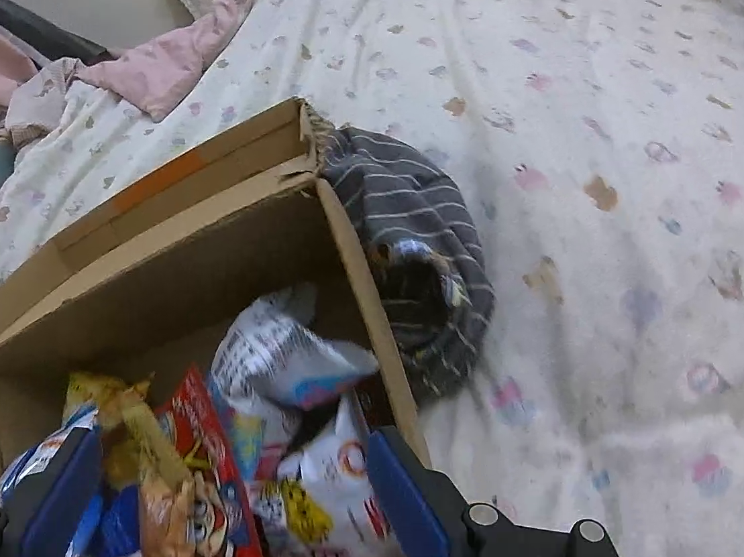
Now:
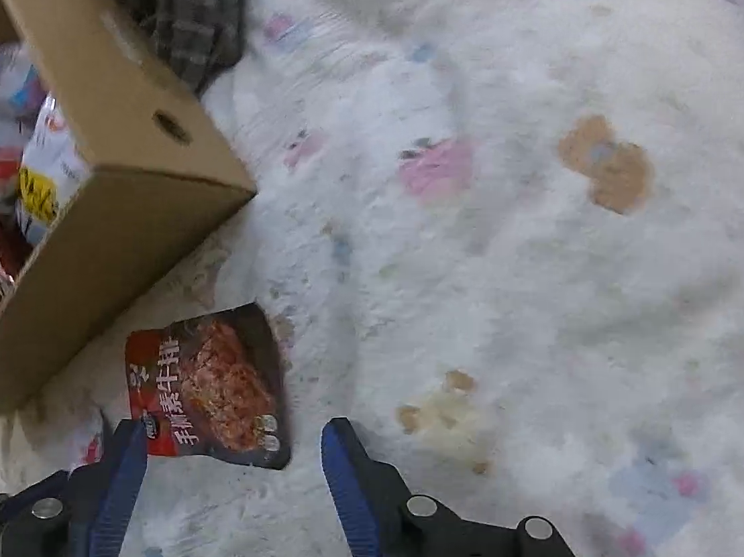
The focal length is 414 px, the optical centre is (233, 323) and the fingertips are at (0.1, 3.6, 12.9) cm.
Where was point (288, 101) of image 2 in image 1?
[496, 469]
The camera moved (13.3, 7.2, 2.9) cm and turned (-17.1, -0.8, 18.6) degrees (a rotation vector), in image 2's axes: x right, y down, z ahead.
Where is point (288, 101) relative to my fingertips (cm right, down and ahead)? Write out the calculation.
Match in image 1: (496, 469)
Lens distortion: too large to triangulate
Depth by eye ~ 16.3 cm
Right of the camera ~ 2.4 cm
Down from the camera ~ -9.8 cm
Offset = (right, down, depth) - fingertips = (2.4, -9.8, 16.3) - (0.1, 3.6, 12.9) = (2.3, -13.4, 3.4) cm
Is that point where the fingertips would close? no
